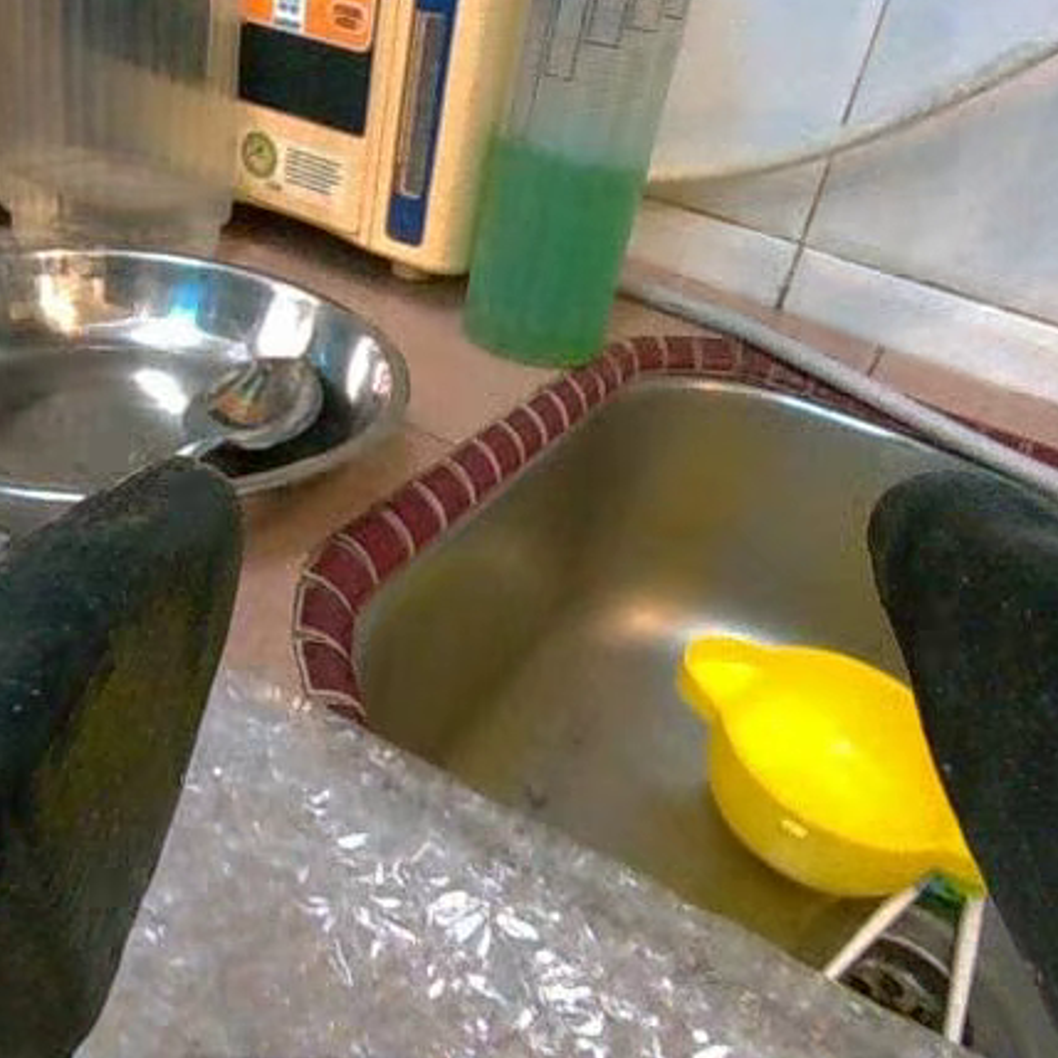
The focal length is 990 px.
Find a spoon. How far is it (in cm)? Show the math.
Position in the image: (263, 404)
Endpoints: (190, 411), (323, 398)
Size in pixels = sqrt((323 - 190)^2 + (411 - 398)^2) = 134 px
Actual size ≈ 4.0 cm
Depth = focal length * actual size / size in pixels = 990 * 4.0 / 134 = 29.6 cm
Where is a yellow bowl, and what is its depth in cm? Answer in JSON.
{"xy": [821, 770], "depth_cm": 39.1}
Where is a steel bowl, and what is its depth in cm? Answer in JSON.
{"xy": [8, 379], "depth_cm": 29.8}
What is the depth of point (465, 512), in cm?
31.0
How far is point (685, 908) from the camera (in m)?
0.159
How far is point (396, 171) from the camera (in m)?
0.394
